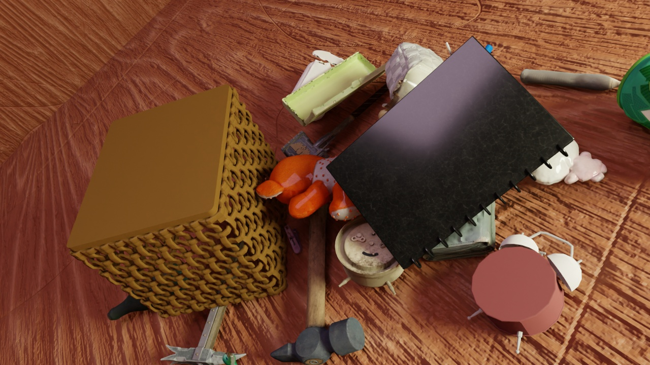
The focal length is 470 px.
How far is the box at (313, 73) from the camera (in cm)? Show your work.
Edge pixels: (291, 93), (343, 59)
Real size ≈ 12.5 cm
Size in the image = √((343 - 291)² + (93 - 59)²) = 62 px
Distance from the camera = focal length · real size / size in the image = 470 · 12.5 / 62 = 94.8 cm
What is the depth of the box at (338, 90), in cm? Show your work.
Edge pixels: (298, 121), (384, 64)
Real size ≈ 18.7 cm
Size in the image = √((384 - 298)² + (121 - 64)²) = 103 px
Distance from the camera = focal length · real size / size in the image = 470 · 18.7 / 103 = 85.3 cm
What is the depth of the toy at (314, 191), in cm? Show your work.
Edge pixels: (255, 191), (347, 195)
Real size ≈ 13.3 cm
Size in the image = √((347 - 255)² + (195 - 191)²) = 92 px
Distance from the camera = focal length · real size / size in the image = 470 · 13.3 / 92 = 67.9 cm
